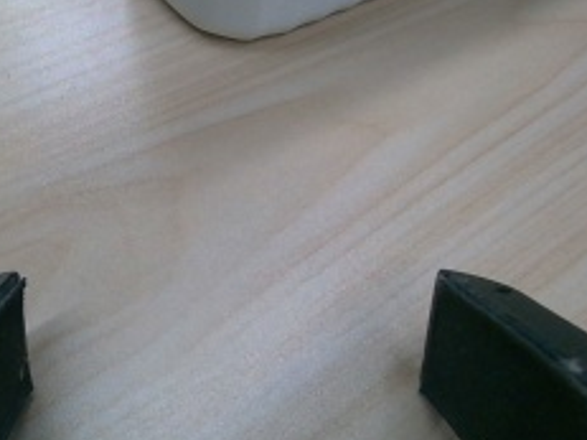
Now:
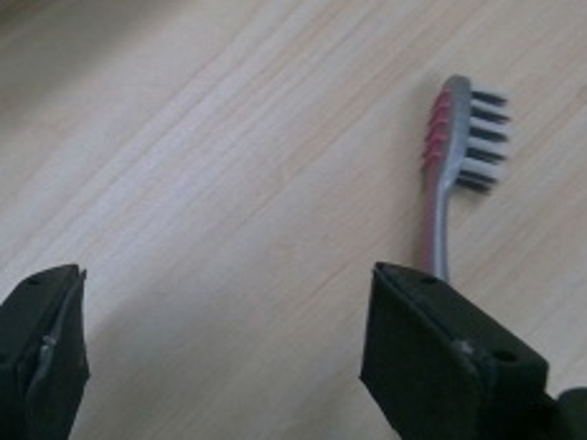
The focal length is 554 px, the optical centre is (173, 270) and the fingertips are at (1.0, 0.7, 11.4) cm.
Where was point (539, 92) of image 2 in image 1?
out of view
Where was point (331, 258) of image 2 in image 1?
out of view
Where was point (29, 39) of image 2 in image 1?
[346, 55]
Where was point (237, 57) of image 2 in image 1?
[563, 92]
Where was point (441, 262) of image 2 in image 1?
out of view
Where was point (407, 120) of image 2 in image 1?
out of view
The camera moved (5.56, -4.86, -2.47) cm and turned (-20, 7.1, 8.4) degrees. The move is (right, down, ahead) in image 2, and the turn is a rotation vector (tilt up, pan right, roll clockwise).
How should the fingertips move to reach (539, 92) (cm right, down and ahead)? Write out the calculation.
Same point in image 1: out of view, so can't triangulate
Depth by eye ≈ 15.7 cm
Right of the camera = (x - centre x) * depth / focal length = (539 - 173) * 15.7 / 554 = 10.4 cm
Down from the camera = (y - centre y) * depth / focal length = (92 - 270) * 15.7 / 554 = -5.0 cm
Offset = (right, down, depth) - fingertips = (10.4, -5.0, 15.7) - (1.0, 0.7, 11.4) = (9.4, -5.7, 4.3) cm
If I closed now, would that point be between the fingertips? no
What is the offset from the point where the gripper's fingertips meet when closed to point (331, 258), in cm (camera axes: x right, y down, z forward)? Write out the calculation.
Same point in image 1: out of view, so can't triangulate
Depth by eye ≈ 14.4 cm
Right of the camera = (x - centre x) * depth / focal length = (331 - 173) * 14.4 / 554 = 4.1 cm
Down from the camera = (y - centre y) * depth / focal length = (258 - 270) * 14.4 / 554 = -0.3 cm
Offset = (right, down, depth) - fingertips = (4.1, -0.3, 14.4) - (1.0, 0.7, 11.4) = (3.1, -1.0, 3.0) cm
If I closed now, would that point be between the fingertips? no
